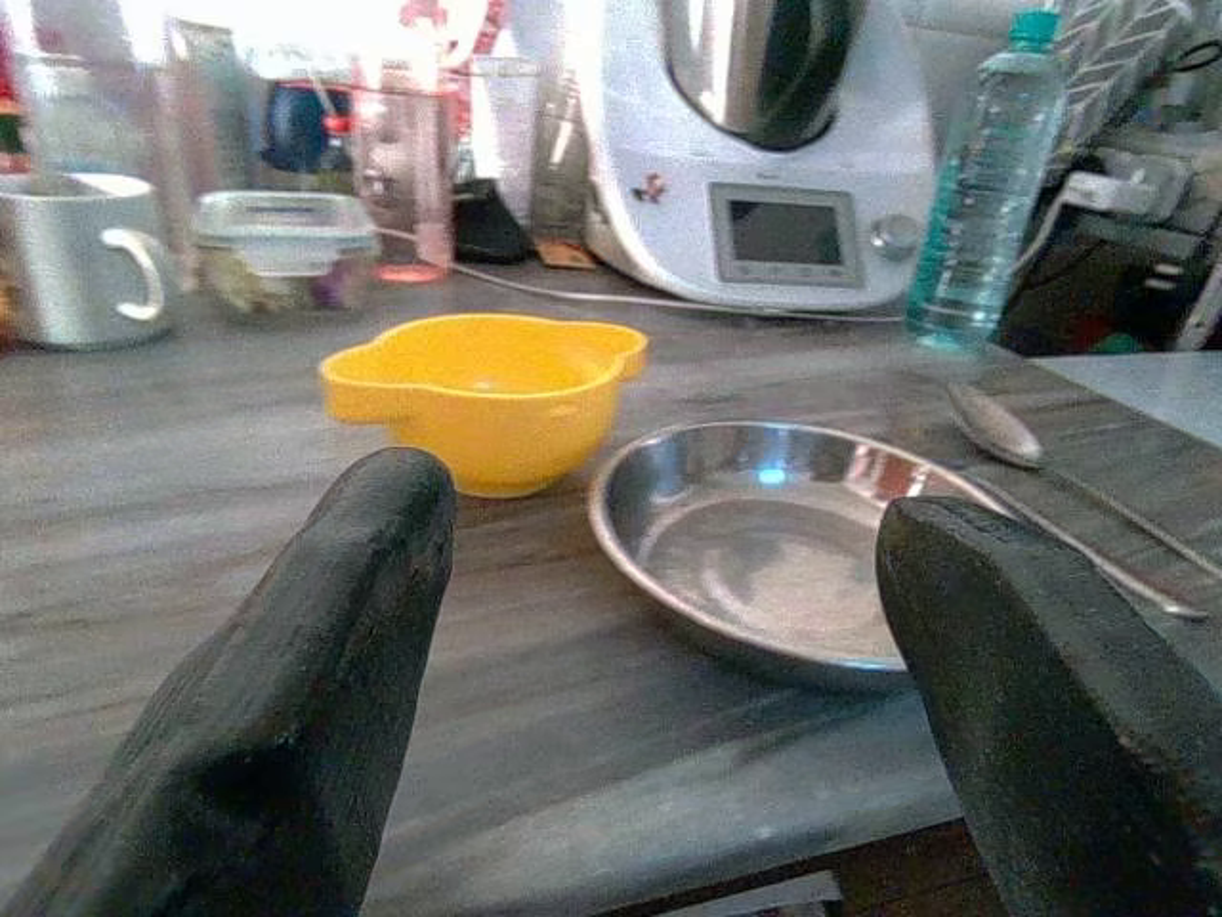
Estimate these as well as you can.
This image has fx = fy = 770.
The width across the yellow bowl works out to 11 centimeters.
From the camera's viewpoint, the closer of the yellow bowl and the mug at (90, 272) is the yellow bowl.
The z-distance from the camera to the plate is 32 centimeters.
